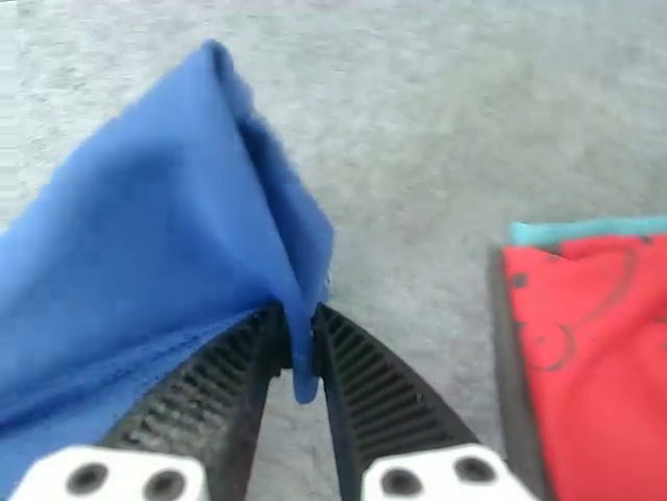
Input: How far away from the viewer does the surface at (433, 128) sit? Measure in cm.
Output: 29.2
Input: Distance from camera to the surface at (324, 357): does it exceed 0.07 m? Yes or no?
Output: yes
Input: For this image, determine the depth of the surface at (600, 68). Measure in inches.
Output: 11.0
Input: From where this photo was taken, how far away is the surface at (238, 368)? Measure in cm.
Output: 10.2
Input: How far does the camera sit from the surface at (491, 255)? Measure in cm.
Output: 27.8
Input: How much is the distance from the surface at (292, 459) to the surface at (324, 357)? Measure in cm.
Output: 19.4
